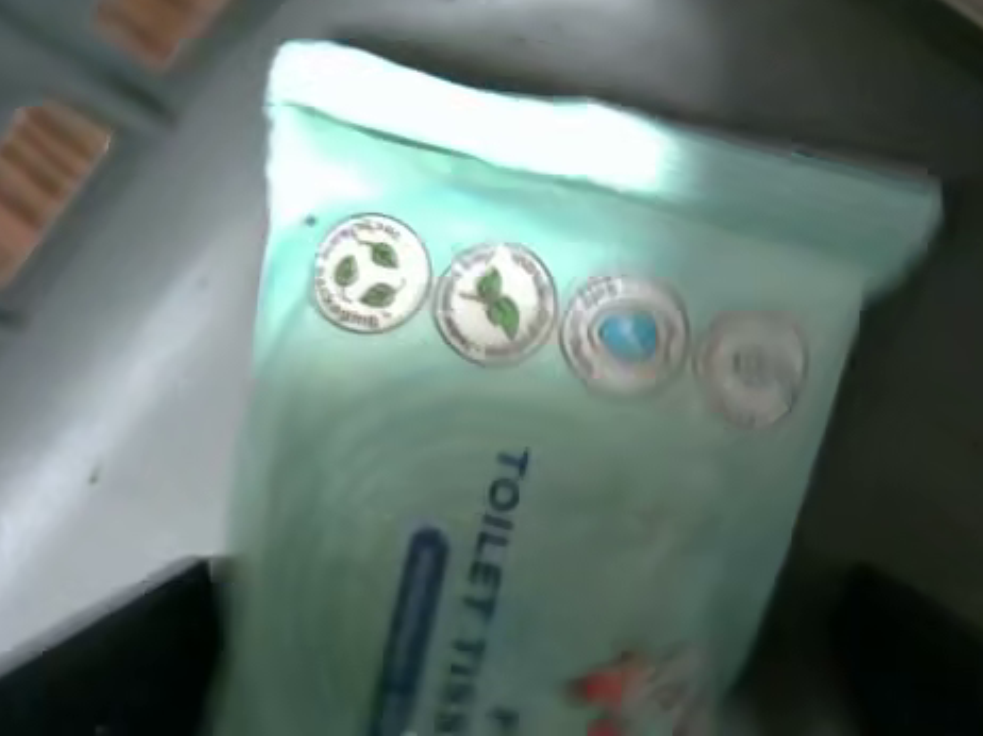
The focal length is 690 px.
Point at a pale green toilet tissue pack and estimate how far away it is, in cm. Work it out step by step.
Location: (573, 277)
Edge pixels: (256, 387), (822, 437)
Size in the image = √((822 - 256)² + (437 - 387)²) = 568 px
Physical size ≈ 7.4 cm
Depth = focal length · physical size / size in the image = 690 · 7.4 / 568 = 9.0 cm
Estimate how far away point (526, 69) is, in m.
0.098
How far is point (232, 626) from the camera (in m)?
0.089
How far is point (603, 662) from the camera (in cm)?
8.6
